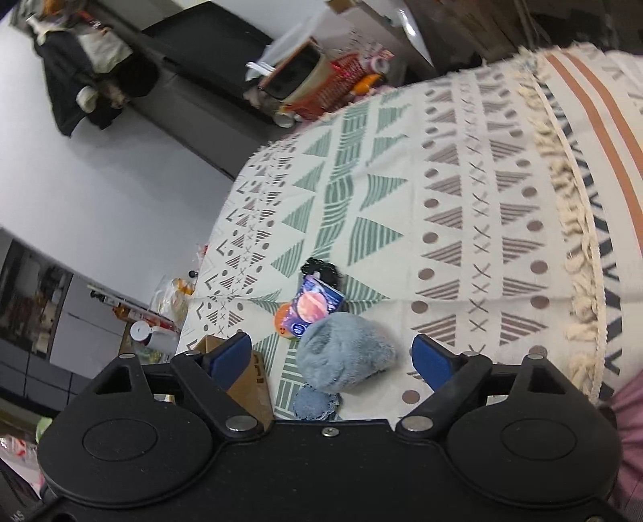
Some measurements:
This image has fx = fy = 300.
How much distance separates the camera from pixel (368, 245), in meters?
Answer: 0.357 meters
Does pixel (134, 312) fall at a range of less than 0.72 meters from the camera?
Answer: no
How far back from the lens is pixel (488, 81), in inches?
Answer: 13.3 inches
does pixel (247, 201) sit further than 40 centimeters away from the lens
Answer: yes
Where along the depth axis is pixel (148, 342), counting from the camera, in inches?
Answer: 52.5 inches
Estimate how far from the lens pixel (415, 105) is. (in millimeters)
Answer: 408 millimeters
